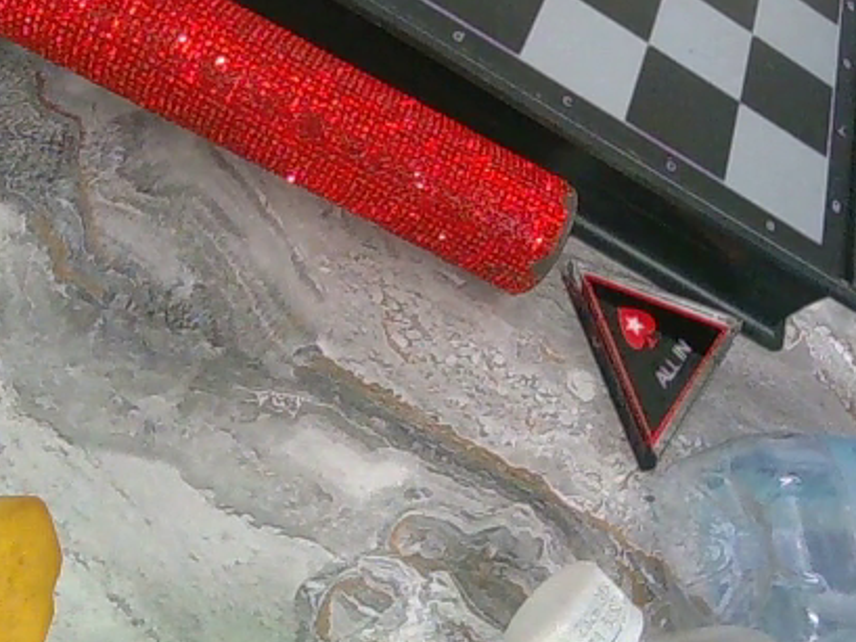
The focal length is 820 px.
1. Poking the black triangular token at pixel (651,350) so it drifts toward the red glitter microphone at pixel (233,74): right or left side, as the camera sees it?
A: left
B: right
B: right
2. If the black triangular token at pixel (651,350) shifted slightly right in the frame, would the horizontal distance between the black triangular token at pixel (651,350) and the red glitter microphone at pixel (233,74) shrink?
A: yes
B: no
B: no
